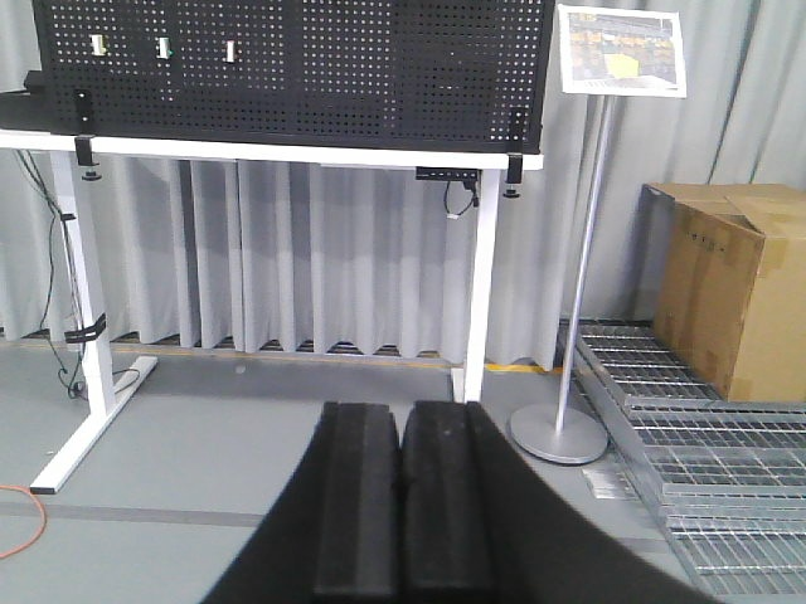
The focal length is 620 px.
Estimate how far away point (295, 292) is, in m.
2.181
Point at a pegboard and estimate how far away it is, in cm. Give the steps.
Position in the image: (291, 64)
Opposite edges: (45, 76), (544, 76)
Size in the image = 544 - 45 = 499 px
True size ≈ 99.3 cm
Distance = focal length * true size / size in the image = 620 * 99.3 / 499 = 123.4 cm
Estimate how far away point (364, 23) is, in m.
1.223
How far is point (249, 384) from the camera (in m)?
2.064
